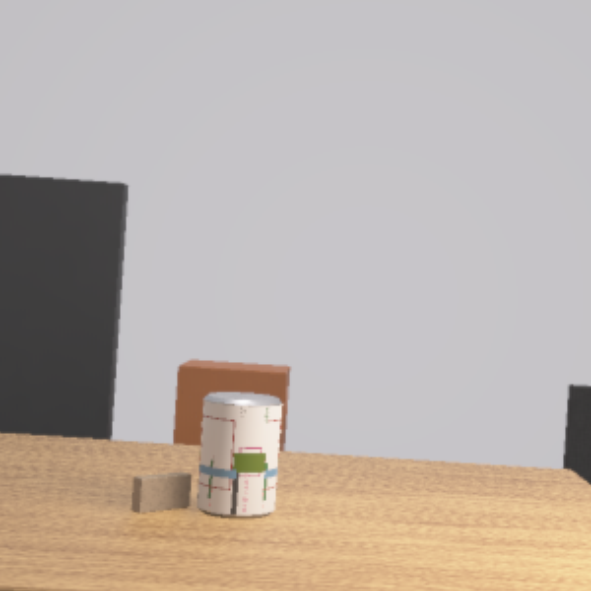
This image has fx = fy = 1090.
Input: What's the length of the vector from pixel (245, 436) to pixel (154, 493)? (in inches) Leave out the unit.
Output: 4.0
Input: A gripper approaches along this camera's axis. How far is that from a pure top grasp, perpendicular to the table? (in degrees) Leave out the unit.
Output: 89
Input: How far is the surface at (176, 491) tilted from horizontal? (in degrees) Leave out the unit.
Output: 90
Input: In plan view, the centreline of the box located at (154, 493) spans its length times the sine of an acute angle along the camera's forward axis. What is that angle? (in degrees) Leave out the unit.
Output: 43
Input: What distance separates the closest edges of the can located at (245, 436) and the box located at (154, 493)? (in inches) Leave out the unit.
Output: 0.3
